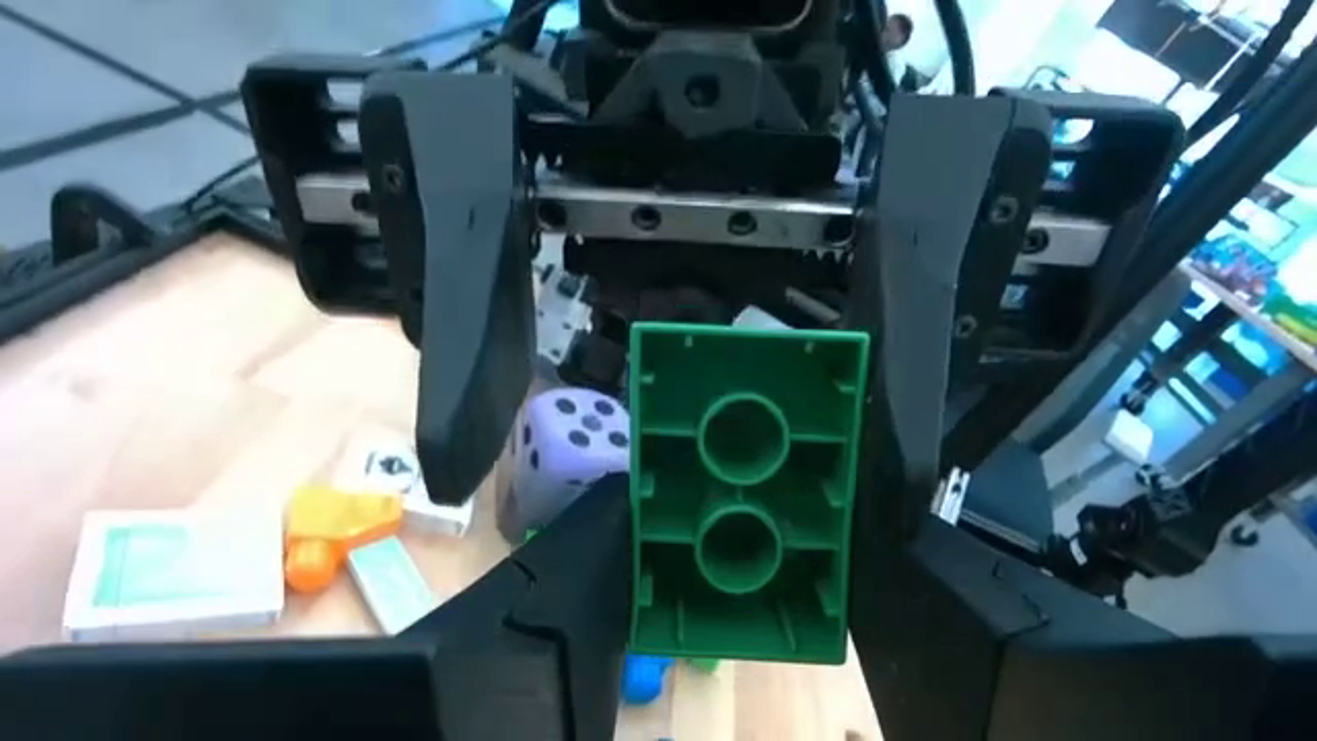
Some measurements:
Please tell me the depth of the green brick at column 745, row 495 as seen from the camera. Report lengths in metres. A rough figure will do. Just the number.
0.09

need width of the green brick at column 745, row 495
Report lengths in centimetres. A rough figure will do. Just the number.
3

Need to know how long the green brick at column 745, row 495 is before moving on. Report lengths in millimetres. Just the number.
46

